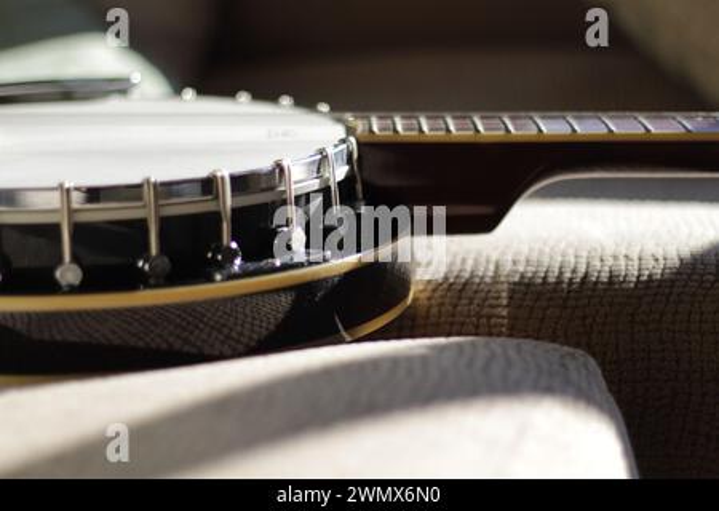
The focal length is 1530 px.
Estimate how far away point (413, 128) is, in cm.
87.5
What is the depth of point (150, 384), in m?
0.630
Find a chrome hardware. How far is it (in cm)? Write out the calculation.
Position in the image: (227, 246)
Opposite edges: (221, 171), (224, 278)
Span in pixels = sqrt((224 - 221)^2 + (278 - 171)^2) = 107 px
True span: about 5.0 cm
Depth = focal length * true span / span in pixels = 1530 * 5.0 / 107 = 71.5 cm
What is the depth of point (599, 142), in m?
0.851
